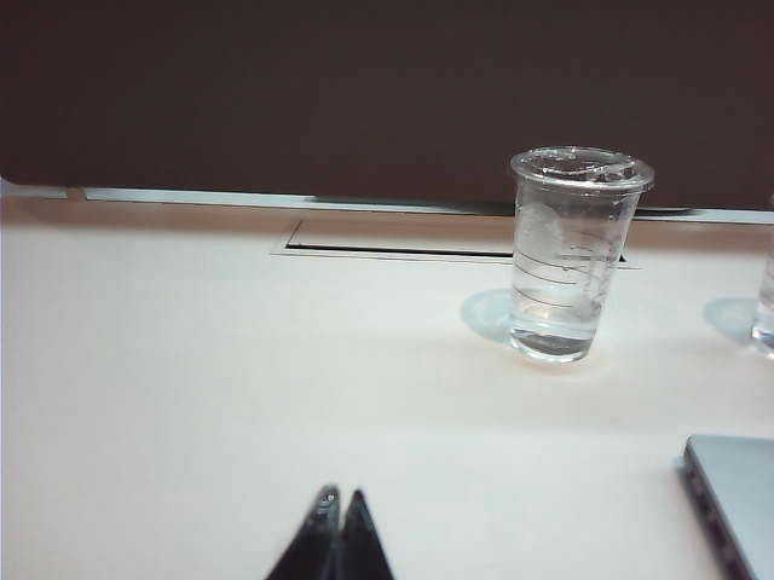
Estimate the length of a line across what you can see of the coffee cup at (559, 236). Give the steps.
True size ≈ 16.2 cm
Edges: (519, 351), (590, 148)
Size in pixels = √((590 - 519)² + (351 - 148)²) = 215 px
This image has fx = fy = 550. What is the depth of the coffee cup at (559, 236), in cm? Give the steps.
Depth = focal length × true size / size in pixels = 550 × 16.2 / 215 = 41.4 cm
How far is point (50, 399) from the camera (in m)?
0.380
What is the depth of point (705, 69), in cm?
61.3
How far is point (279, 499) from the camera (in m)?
0.306
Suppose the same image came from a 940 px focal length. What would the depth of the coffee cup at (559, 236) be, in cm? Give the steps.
Depth = focal length × true size / size in pixels = 940 × 16.2 / 215 = 70.8 cm
